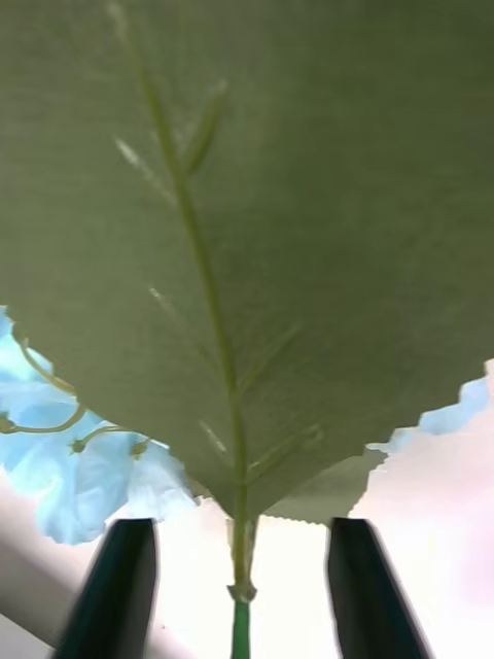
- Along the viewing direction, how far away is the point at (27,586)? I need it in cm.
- Approx. 19.0 cm
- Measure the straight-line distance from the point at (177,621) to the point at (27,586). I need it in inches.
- Approx. 3.0 in
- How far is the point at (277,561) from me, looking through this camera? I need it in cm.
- Approx. 19.8 cm
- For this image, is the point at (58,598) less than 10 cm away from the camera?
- No
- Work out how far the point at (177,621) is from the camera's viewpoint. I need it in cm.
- Approx. 20.7 cm
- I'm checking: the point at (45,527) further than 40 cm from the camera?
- No
